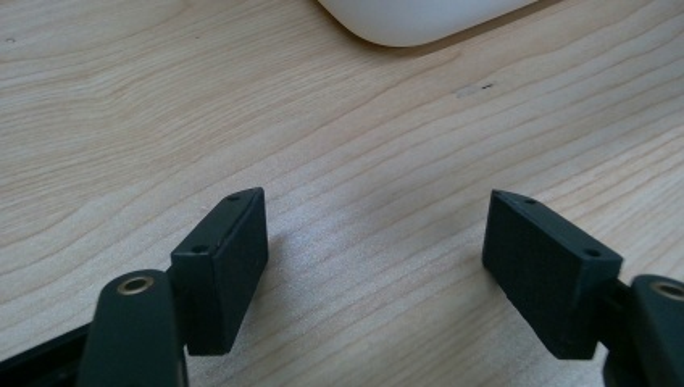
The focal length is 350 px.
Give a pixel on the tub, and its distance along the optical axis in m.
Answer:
[420,20], 0.137 m

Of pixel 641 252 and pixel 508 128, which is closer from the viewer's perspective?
pixel 641 252

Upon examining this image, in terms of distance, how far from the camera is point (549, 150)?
128mm

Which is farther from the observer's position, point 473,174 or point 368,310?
point 473,174

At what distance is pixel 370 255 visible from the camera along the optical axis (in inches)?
4.28

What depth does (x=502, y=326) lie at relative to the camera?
0.098 meters

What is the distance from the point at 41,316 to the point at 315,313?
0.078 meters

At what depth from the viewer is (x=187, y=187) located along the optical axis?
0.392ft

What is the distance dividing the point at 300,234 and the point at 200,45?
0.101m

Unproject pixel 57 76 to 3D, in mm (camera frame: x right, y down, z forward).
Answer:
(-118, -49, 144)

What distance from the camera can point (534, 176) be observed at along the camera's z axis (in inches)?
4.83

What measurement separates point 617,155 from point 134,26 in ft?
0.683

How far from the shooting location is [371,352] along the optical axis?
0.312ft

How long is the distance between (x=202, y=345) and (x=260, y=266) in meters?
0.030

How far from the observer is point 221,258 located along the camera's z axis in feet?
0.218

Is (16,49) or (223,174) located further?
(16,49)

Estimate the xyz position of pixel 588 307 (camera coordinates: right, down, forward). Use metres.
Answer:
(0.044, 0.020, 0.062)

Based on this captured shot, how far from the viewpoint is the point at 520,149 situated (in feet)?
0.421
